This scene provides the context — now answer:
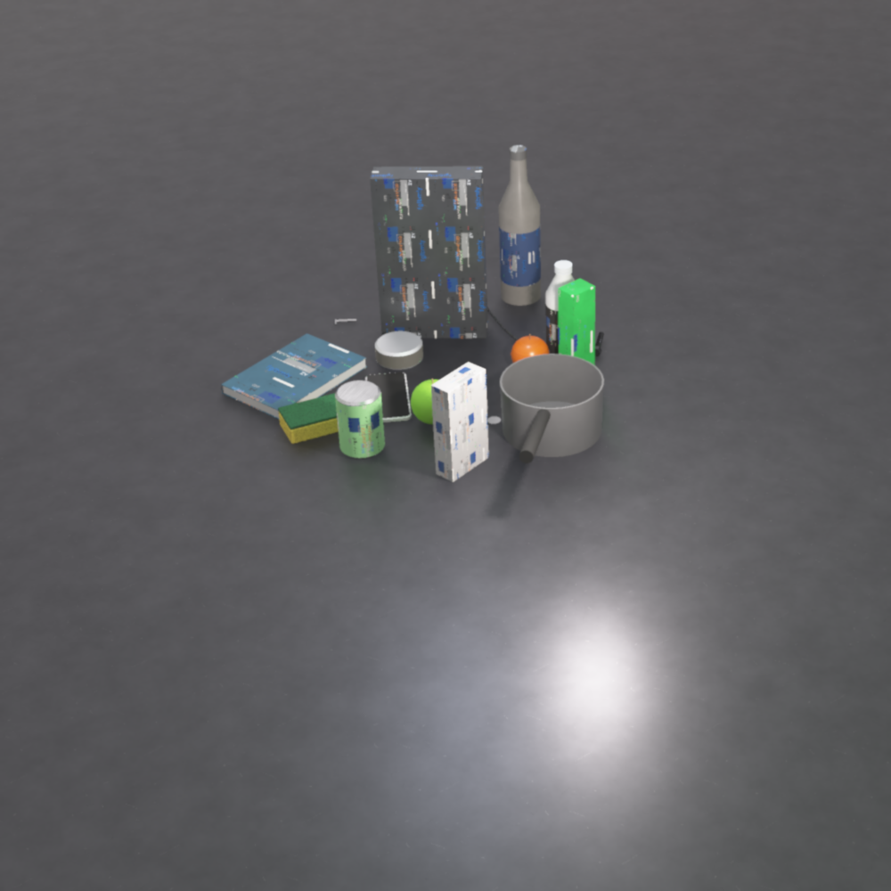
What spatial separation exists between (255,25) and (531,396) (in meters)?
2.050

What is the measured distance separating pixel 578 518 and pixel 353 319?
740 millimetres

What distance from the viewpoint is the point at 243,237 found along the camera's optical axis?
3.343 metres

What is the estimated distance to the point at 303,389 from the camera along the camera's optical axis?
2.809 m

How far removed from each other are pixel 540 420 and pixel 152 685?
73.4 cm

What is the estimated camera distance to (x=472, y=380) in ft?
8.317

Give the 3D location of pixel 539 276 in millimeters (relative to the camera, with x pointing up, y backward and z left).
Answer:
(317, -3049, -176)

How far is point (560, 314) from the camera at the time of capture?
9.050 feet

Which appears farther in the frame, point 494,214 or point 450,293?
point 494,214

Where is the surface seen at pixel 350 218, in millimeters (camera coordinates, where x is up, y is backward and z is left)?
(474, -3393, 198)

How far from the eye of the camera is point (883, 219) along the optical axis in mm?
3283

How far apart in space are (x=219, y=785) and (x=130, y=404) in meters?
0.948

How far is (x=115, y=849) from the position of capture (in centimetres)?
198.7

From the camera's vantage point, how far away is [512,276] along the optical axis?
302.7 centimetres

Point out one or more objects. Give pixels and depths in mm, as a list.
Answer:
- book [294, 374]: 2851 mm
- can [398, 350]: 2872 mm

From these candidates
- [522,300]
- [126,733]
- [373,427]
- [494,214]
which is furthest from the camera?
[494,214]

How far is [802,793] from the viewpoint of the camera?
6.606 ft

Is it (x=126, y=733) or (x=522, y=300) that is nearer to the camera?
(x=126, y=733)
